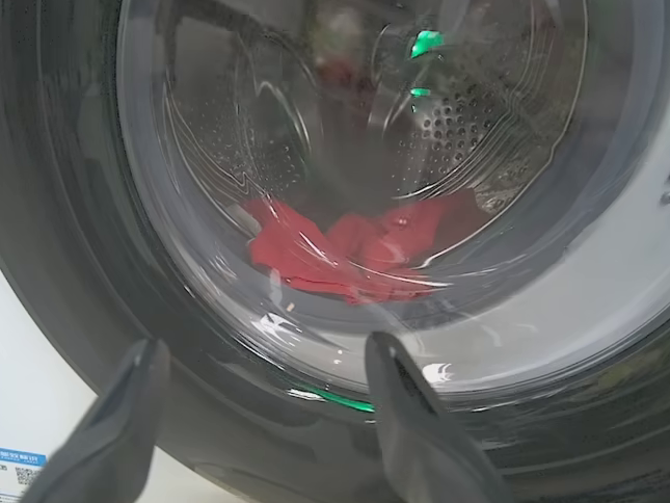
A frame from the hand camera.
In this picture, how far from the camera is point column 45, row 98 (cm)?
23.4cm

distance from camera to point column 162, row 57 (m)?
0.268m

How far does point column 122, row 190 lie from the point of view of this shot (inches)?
10.9in

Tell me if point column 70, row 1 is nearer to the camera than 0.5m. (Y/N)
Y

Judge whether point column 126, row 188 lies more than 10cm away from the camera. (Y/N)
Y

